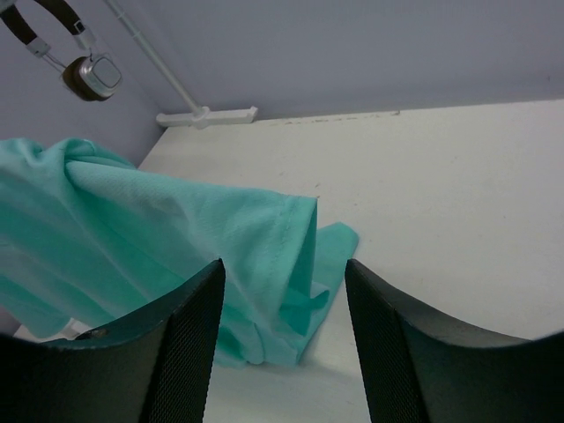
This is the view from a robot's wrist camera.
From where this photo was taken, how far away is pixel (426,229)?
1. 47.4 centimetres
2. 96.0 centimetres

1

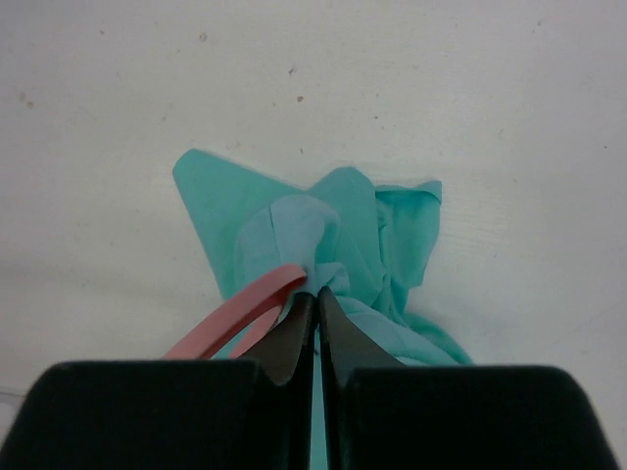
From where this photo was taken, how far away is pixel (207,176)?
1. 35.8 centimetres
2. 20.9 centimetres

1

